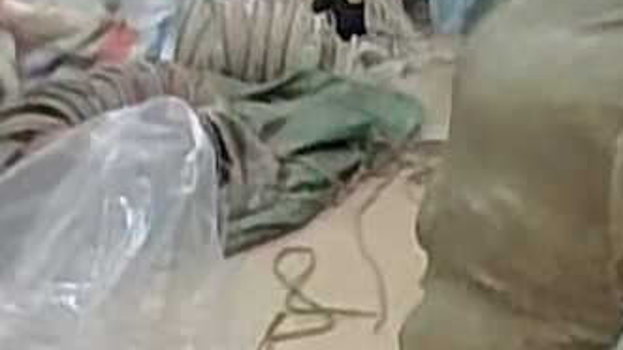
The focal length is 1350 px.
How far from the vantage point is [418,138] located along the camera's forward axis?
2.142 m

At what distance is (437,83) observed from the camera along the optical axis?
7.340ft

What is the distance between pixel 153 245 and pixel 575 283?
0.409m

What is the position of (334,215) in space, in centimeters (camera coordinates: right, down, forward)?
(3.1, 5.6, 188.1)

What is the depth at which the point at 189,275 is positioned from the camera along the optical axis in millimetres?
1484

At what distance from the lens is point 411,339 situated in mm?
1415

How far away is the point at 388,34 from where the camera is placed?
7.867ft

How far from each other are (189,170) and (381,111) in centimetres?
89.1

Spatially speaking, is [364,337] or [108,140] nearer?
[108,140]

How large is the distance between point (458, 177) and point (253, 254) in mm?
502

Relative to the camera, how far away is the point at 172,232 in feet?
4.344

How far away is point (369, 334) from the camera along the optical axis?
155.9 centimetres

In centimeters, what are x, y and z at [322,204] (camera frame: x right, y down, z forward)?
(1.6, 4.1, 188.8)

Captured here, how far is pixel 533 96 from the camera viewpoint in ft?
4.143

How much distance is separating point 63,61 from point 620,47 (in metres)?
1.338

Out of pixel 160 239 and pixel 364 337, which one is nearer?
pixel 160 239

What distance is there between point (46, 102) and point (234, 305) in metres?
0.457

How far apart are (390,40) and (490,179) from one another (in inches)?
44.59

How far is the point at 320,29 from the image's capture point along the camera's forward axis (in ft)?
7.542

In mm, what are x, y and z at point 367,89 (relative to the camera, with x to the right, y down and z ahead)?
(96, -144, 2296)
